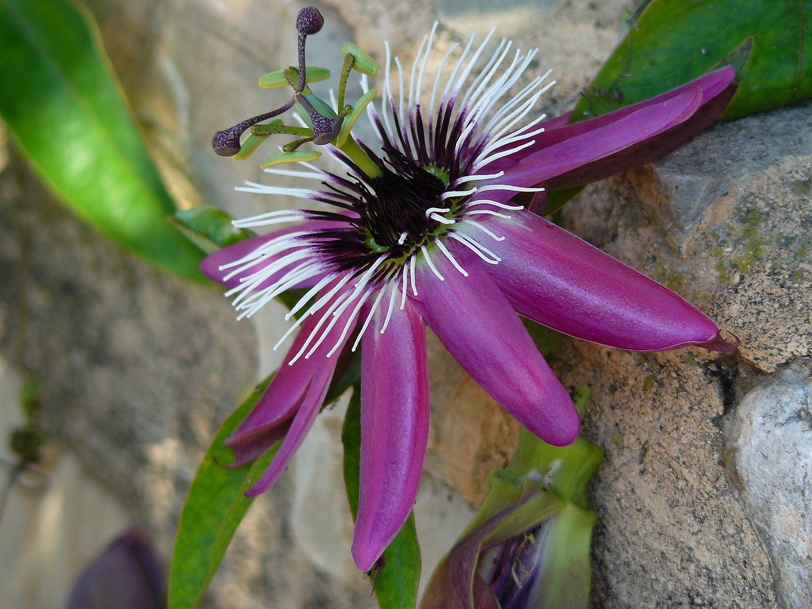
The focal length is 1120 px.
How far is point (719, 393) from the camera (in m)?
0.17
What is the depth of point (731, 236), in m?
0.17
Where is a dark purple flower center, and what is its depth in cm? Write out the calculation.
Position in the image: (400, 205)
Edges: (388, 250), (412, 161)
Apparent span = √((412 - 388)² + (250 - 161)²) = 92 px
Real span ≈ 1.4 cm
Depth = focal length × real span / apparent span = 1120 × 1.4 / 92 = 17.0 cm
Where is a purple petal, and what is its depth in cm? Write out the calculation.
Position in the image: (391, 431)
Edges: (367, 569), (406, 304)
Apparent span = √((406 - 367)² + (569 - 304)²) = 268 px
Real span ≈ 3.8 cm
Depth = focal length × real span / apparent span = 1120 × 3.8 / 268 = 15.9 cm
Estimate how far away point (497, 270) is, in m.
0.16
